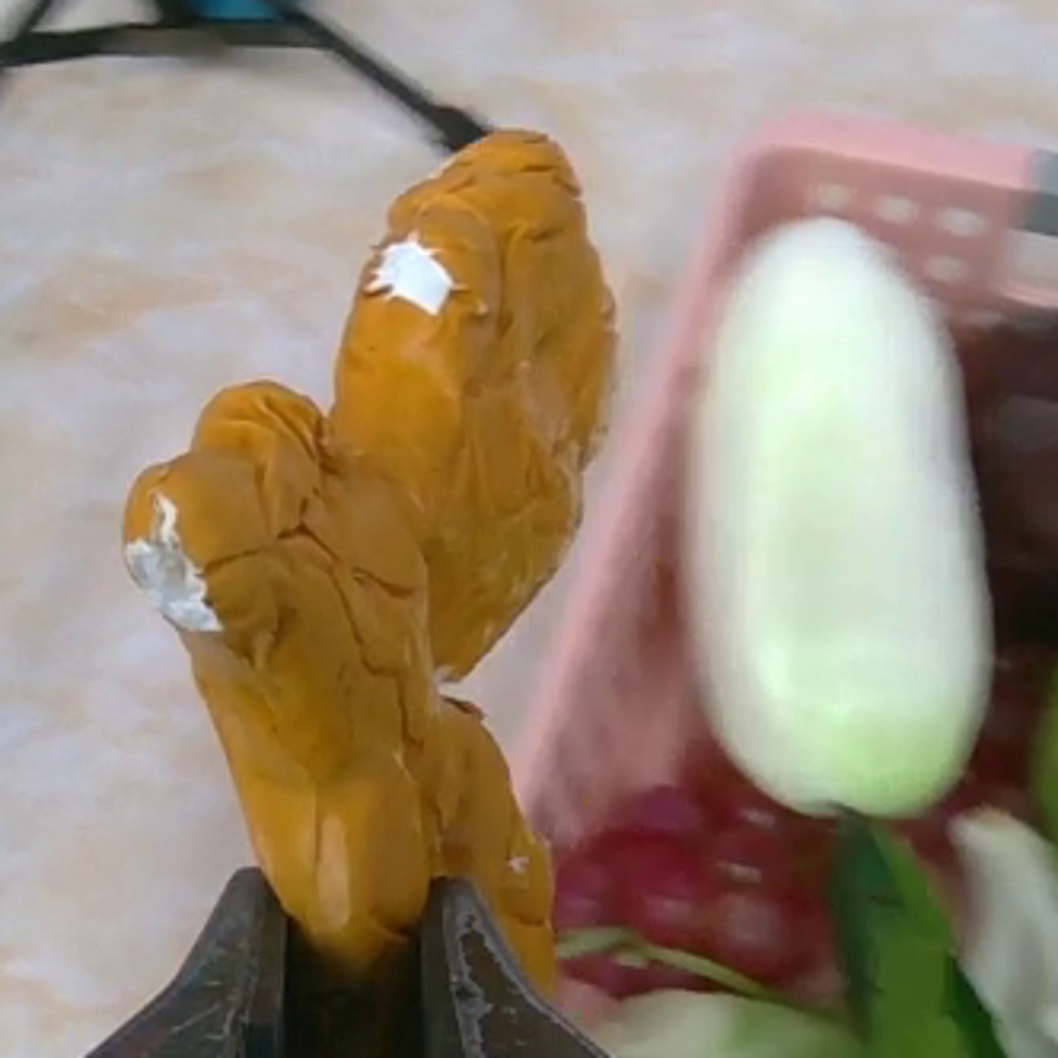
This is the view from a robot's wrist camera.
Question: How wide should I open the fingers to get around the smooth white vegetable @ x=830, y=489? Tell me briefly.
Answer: 6 cm, roughly.

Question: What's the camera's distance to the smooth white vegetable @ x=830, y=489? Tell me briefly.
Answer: Maybe 28 cm.

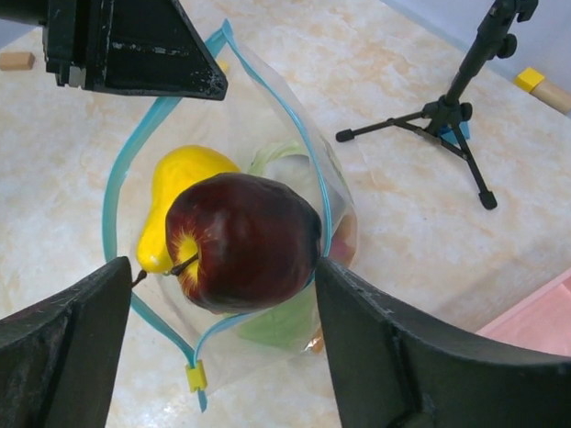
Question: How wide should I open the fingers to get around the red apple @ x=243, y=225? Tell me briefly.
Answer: 8 cm, roughly.

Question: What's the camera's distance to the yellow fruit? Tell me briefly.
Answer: Maybe 25 cm.

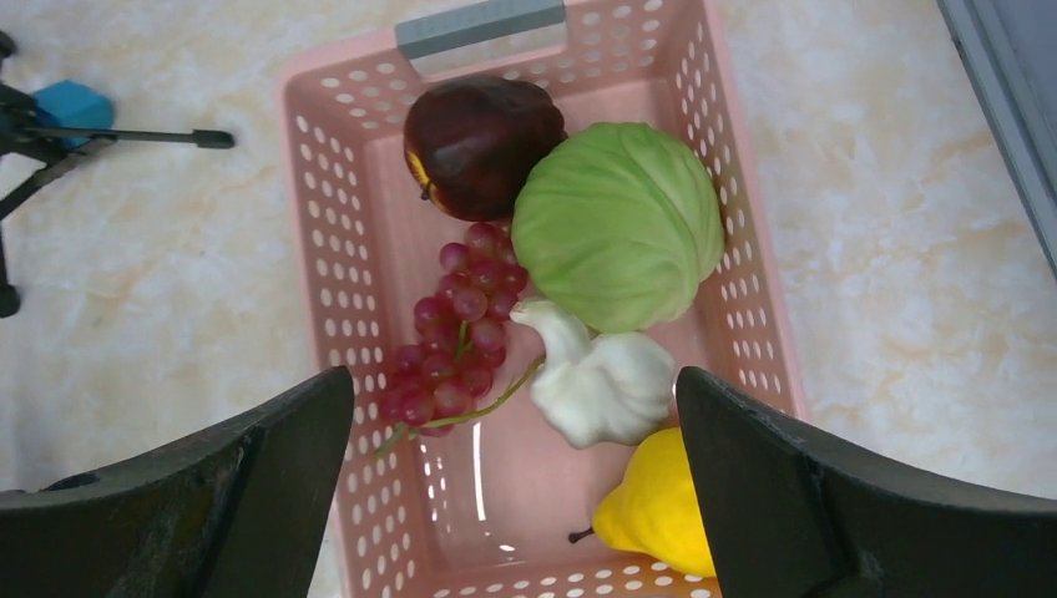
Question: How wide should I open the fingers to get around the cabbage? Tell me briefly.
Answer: 9 cm, roughly.

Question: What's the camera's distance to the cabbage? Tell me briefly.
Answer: Maybe 22 cm.

